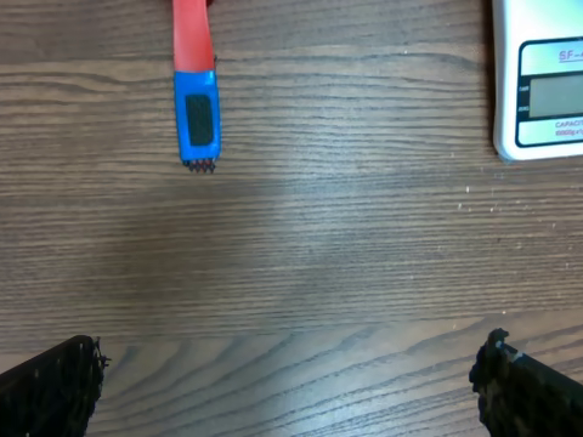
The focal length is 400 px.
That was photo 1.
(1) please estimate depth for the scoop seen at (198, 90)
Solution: 0.202 m
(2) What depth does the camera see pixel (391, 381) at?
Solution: 0.240 m
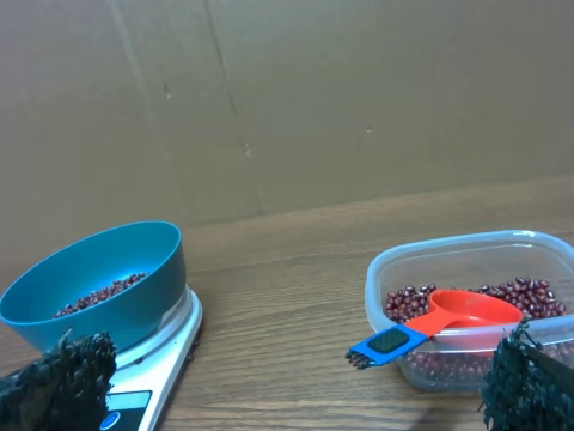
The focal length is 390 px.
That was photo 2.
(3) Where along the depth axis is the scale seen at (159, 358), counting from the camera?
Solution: 0.359 m
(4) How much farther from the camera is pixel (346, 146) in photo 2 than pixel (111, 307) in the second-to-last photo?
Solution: 0.366 m
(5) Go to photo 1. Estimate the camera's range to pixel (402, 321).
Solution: 0.237 m
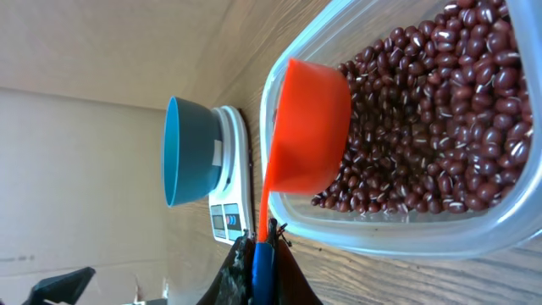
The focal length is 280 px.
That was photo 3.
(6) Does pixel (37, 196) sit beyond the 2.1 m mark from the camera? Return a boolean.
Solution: False
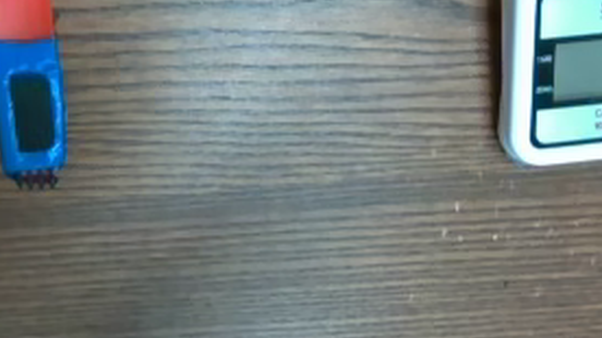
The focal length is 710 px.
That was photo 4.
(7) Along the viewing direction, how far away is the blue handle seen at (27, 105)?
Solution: 0.223 m
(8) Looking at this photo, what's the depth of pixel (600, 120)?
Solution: 0.266 m
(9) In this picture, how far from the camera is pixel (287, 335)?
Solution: 0.269 m
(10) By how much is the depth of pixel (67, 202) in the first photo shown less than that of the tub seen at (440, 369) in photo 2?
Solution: 0.043 m
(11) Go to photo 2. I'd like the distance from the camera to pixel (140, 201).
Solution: 0.694 m
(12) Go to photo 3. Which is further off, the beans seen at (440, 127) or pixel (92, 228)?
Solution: Pixel (92, 228)
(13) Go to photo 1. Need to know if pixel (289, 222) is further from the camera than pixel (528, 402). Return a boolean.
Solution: True
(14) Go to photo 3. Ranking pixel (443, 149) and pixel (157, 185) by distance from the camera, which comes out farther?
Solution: Pixel (157, 185)
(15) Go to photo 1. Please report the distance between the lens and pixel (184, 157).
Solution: 0.212 m
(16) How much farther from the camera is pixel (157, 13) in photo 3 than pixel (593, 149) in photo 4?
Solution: 0.279 m
